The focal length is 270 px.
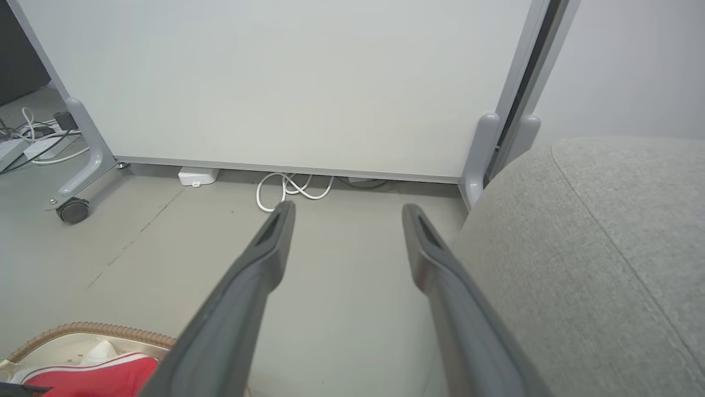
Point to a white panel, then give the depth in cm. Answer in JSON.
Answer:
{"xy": [275, 82], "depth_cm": 54.4}

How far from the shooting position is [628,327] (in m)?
0.134

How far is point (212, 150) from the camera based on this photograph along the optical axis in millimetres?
674

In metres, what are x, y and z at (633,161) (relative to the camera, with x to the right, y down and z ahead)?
(0.231, -0.028, 0.208)

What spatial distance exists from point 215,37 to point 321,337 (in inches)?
22.74

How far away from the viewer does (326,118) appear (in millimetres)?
583

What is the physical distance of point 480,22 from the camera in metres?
0.440

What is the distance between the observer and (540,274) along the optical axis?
196 mm

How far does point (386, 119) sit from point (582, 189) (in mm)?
411

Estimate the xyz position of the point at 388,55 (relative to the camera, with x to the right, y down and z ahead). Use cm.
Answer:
(6.9, -25.7, 48.9)

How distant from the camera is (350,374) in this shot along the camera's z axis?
40.3 cm

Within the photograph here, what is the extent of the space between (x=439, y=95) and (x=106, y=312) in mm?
743

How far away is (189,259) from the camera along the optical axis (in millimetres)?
558

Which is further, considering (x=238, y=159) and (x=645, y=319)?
(x=238, y=159)

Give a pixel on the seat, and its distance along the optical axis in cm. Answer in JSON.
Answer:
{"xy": [606, 248], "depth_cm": 16.6}

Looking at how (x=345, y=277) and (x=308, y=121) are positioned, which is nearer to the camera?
(x=345, y=277)

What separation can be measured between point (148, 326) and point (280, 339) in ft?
0.769

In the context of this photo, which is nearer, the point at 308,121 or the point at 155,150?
the point at 308,121

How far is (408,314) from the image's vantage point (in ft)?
1.556
